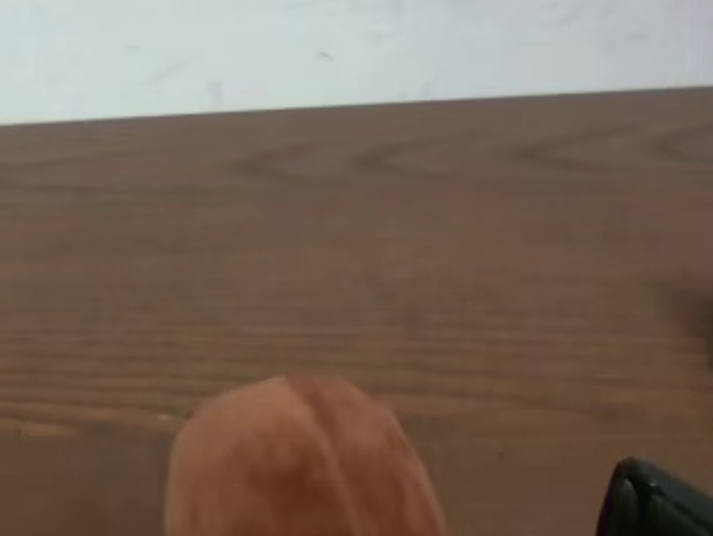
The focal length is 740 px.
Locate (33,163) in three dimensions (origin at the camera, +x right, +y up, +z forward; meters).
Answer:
(-0.246, 0.079, 0.530)

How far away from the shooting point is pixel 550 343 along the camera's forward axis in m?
0.38

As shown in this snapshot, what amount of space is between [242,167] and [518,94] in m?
0.24

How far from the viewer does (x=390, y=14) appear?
22.42 inches

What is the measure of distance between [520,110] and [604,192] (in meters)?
0.13

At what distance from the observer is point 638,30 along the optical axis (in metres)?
0.60

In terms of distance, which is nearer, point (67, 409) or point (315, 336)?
point (67, 409)

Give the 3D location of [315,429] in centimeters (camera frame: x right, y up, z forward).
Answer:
(-1.2, -4.6, 21.2)

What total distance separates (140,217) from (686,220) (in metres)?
0.33

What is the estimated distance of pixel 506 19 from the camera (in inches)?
22.91

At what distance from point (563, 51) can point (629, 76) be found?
0.198 ft

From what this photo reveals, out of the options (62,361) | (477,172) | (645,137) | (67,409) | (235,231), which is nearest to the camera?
(67,409)

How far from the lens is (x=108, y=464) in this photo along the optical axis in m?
0.30

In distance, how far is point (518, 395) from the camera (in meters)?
0.35

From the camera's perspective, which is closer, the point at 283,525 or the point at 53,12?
the point at 283,525

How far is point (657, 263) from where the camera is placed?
433 mm

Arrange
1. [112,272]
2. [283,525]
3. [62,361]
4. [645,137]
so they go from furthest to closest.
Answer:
[645,137] > [112,272] > [62,361] > [283,525]

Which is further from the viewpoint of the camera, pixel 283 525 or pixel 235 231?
pixel 235 231

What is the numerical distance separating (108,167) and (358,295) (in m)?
0.23

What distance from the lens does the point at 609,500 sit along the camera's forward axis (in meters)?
0.10

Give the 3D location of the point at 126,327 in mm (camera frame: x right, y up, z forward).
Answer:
(-122, -31, 378)

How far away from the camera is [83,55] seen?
558 mm

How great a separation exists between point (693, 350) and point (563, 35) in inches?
12.13
